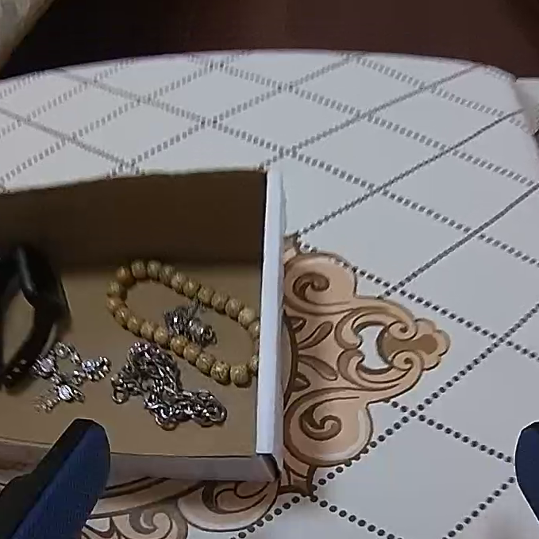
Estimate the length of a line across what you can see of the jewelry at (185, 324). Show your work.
Physical size ≈ 3.8 cm
Edge pixels: (170, 351), (207, 286)
Size in pixels = sqrt((207 - 170)^2 + (351 - 286)^2) = 75 px
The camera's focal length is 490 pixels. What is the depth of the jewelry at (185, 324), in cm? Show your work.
Distance = focal length * physical size / size in pixels = 490 * 3.8 / 75 = 24.8 cm
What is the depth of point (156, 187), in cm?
20.8
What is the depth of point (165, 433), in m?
0.216
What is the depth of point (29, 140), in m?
0.316
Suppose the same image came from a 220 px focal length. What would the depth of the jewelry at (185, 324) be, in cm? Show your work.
Distance = focal length * physical size / size in pixels = 220 * 3.8 / 75 = 11.1 cm
